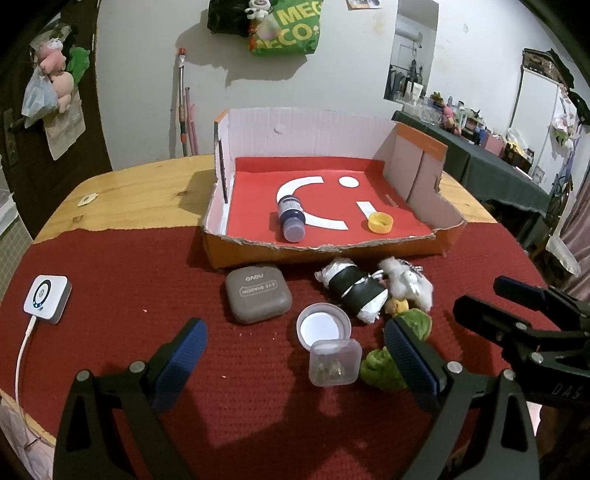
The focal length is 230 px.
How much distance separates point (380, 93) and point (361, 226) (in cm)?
123.7

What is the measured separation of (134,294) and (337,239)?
0.218 m

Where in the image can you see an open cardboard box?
(435, 240)

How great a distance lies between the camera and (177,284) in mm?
191

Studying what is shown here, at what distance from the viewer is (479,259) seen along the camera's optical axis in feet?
0.795

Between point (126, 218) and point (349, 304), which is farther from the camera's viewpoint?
point (126, 218)

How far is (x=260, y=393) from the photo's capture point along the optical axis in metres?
0.133

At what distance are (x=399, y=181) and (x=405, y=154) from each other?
46 millimetres

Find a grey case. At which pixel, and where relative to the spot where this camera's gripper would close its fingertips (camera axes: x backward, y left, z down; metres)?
[258,295], offset (-0.039, 0.028, -0.004)

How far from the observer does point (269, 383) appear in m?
0.139

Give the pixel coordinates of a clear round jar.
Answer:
[323,329]

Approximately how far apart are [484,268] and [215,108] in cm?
132.3

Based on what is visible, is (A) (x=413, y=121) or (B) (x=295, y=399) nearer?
(B) (x=295, y=399)

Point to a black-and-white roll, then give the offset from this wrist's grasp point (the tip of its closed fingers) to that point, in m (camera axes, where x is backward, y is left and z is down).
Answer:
[354, 292], offset (-0.045, -0.048, -0.006)

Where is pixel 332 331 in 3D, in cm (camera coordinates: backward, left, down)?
(-16.7, -2.9, 5.9)

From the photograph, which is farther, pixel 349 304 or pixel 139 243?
pixel 139 243

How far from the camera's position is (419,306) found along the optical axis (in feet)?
0.560

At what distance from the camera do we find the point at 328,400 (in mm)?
132

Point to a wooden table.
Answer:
(140, 192)

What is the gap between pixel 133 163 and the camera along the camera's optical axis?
1.116 m

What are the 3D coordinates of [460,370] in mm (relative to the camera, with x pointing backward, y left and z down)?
(-59, -62, 43)

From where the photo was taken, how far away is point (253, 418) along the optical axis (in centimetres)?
12.0

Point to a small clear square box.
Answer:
(335, 362)
